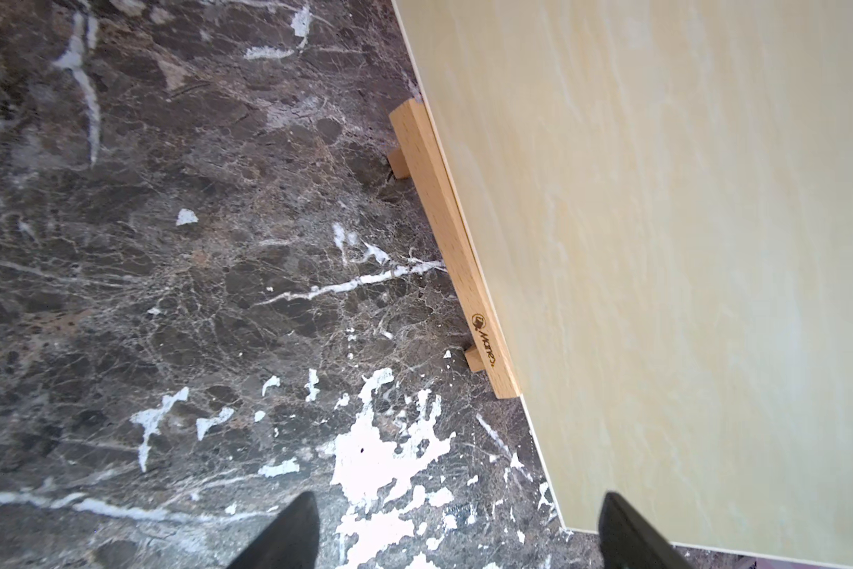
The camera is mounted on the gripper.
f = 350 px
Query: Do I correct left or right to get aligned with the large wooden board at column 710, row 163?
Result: right
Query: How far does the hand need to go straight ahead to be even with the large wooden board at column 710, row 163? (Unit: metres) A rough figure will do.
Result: 0.10
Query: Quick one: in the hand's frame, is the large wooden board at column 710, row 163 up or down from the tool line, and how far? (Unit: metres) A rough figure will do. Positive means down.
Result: -0.07
